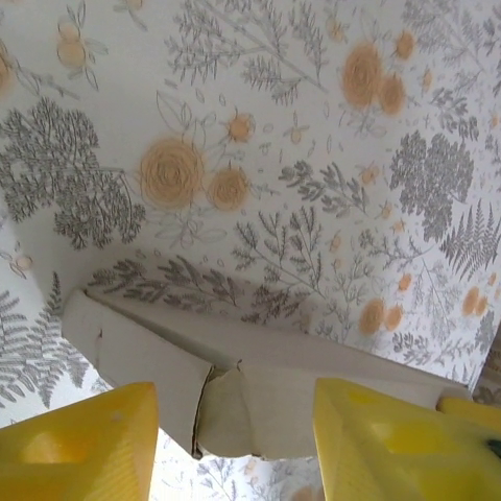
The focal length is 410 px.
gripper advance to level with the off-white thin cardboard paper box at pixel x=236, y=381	0.020 m
